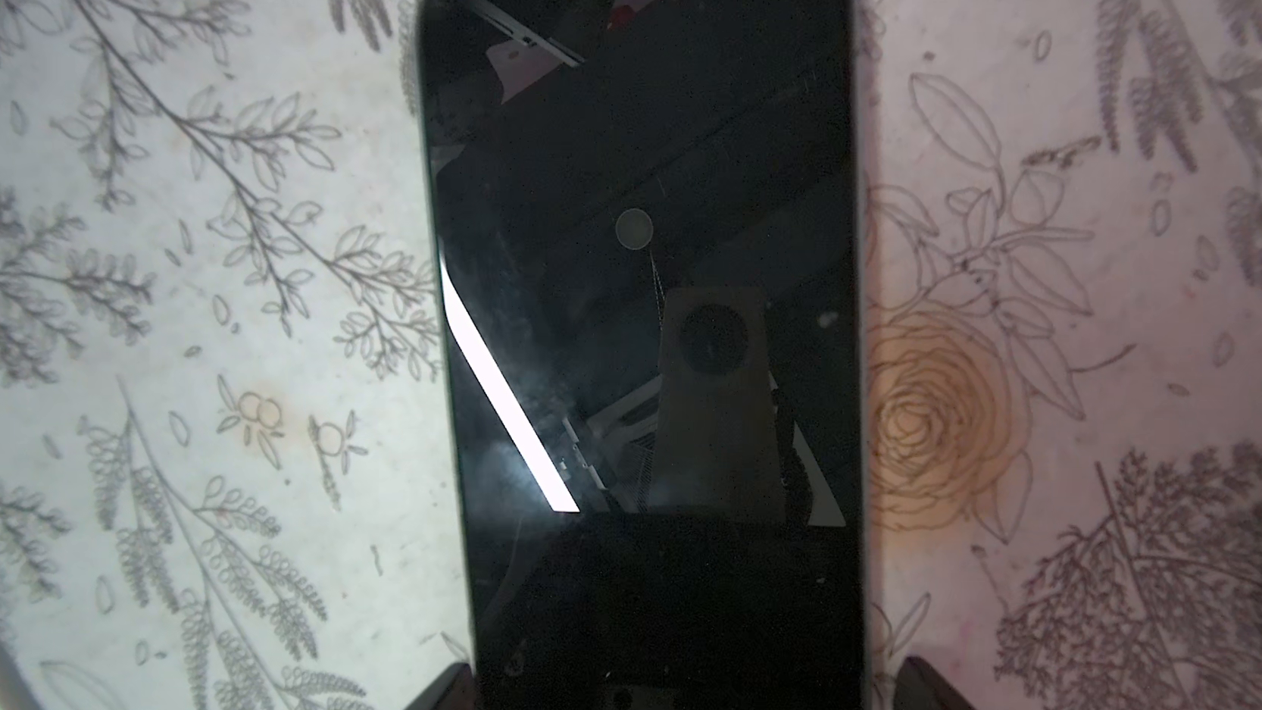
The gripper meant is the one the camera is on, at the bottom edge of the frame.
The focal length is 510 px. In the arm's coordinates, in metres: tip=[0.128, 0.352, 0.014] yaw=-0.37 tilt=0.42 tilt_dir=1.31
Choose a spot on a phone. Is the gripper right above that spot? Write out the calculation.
Phone: pixel (641, 134)
Going straight down, the gripper lands at: (679, 688)
Offset right in the image ≈ -0.006 m
Offset up in the image ≈ 0.094 m
Image right, in the arm's axes = (cos(yaw), sin(yaw)) = (cos(-0.37), sin(-0.37)) = (0.932, -0.362)
Image up, in the arm's axes = (-sin(yaw), cos(yaw)) = (0.362, 0.932)
Move = offset right * image right + offset up * image up = -0.006 * (0.932, -0.362) + 0.094 * (0.362, 0.932) = (0.028, 0.090) m
New position = tip + move = (0.128, 0.352) + (0.028, 0.090) = (0.156, 0.442) m
Distance to move = sqrt(0.028^2 + 0.090^2) = 0.094 m
Lined up (within 0.02 m)? 0.094 >= 0.02, so no
